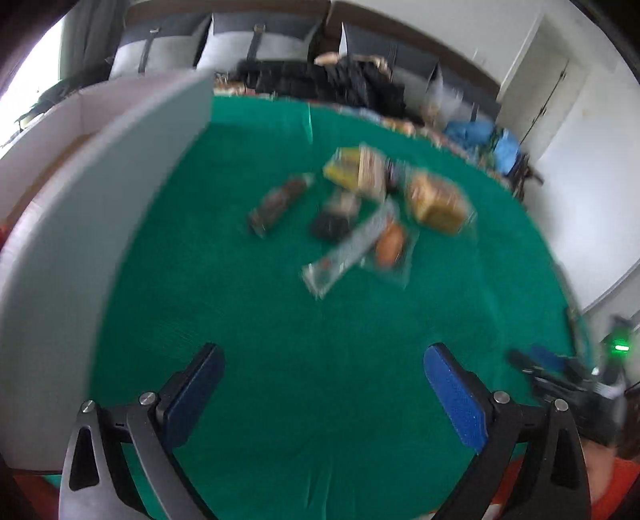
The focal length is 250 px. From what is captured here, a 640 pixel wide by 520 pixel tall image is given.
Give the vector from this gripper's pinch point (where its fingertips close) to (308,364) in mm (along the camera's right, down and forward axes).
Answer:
(-11, 30, 39)

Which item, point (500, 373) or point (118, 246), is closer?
point (118, 246)

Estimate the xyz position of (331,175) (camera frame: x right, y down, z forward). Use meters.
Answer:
(0.009, -0.120, 0.282)

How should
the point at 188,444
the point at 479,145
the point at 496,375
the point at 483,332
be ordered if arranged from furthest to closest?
the point at 479,145 > the point at 483,332 > the point at 496,375 > the point at 188,444

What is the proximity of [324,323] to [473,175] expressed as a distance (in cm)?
66.0

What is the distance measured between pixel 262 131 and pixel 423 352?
39.7 centimetres

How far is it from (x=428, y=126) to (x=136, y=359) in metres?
1.457

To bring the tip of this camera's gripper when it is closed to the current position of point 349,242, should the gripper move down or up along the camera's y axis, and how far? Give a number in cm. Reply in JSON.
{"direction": "up", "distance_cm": 6.5}

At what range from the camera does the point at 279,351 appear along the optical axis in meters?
0.169

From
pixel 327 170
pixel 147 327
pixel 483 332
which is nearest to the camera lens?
pixel 147 327

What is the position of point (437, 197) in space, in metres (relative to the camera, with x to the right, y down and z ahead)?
(0.147, -0.100, 0.283)

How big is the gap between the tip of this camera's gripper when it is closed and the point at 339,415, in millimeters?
69

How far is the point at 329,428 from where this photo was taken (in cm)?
14.6

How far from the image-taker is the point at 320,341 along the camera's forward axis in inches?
7.20

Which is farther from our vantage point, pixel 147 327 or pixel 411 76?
pixel 411 76

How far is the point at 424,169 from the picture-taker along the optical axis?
1.457ft

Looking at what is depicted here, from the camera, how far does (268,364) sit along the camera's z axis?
0.530ft

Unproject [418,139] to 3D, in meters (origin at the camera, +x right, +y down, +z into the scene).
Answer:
(0.264, -0.375, 0.574)

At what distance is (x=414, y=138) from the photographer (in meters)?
0.570

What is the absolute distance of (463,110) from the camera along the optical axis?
1.056 metres

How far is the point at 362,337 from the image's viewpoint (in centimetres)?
19.4

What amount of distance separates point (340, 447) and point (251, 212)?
219 millimetres

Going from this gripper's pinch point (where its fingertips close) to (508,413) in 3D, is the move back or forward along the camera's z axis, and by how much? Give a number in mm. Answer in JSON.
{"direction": "back", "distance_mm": 78}

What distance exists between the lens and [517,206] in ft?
1.916

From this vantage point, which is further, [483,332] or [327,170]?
[327,170]

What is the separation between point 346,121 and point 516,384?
1.921 feet

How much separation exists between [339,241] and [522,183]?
4.958 ft
